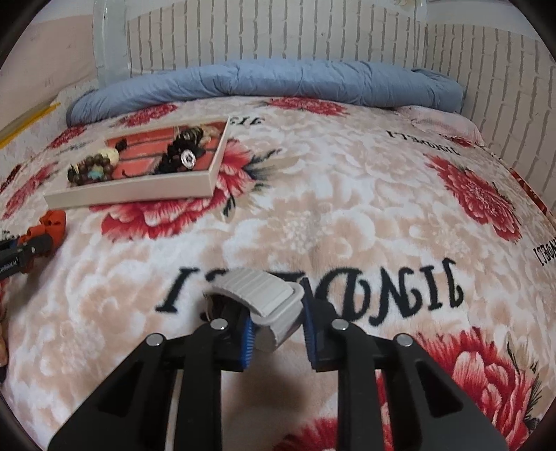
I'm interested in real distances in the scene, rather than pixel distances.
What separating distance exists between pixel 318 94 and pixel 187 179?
689mm

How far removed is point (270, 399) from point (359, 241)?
0.516ft

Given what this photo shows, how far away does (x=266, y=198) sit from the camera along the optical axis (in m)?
0.252

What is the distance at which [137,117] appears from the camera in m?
0.574

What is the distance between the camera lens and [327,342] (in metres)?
0.070

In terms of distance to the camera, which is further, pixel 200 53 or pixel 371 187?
pixel 200 53

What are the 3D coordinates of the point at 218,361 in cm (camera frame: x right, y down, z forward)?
(-2.0, 4.7, 6.2)

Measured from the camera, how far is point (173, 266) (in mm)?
176

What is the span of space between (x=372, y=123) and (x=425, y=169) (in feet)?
0.845

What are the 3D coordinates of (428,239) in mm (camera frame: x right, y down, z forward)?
(171, 15, 202)

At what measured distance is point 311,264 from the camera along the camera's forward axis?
0.182 metres

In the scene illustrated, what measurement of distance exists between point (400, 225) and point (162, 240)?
260 mm

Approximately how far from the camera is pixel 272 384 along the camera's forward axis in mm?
107

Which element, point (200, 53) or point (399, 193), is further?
point (200, 53)

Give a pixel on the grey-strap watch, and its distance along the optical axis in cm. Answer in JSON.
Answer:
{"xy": [257, 292], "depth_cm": 9.5}

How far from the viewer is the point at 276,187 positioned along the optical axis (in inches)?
10.55

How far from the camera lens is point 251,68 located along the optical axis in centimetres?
68.4

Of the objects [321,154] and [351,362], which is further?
[321,154]
